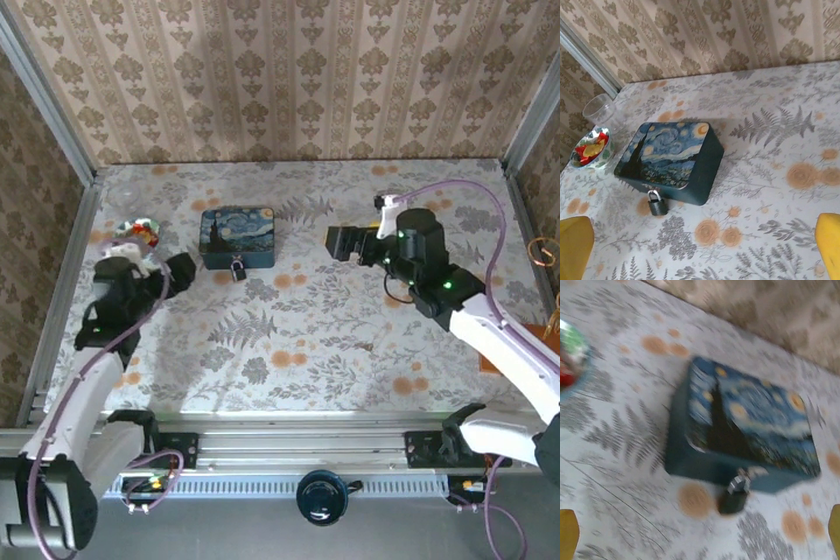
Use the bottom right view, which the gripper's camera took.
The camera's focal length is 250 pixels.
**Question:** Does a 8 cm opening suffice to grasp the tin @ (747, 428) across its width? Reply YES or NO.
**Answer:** NO

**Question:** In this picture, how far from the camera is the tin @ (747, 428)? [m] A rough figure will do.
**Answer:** 0.28 m

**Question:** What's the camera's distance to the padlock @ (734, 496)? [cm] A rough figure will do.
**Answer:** 28 cm

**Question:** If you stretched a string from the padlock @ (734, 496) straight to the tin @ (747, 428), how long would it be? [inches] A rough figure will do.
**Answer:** 3 in

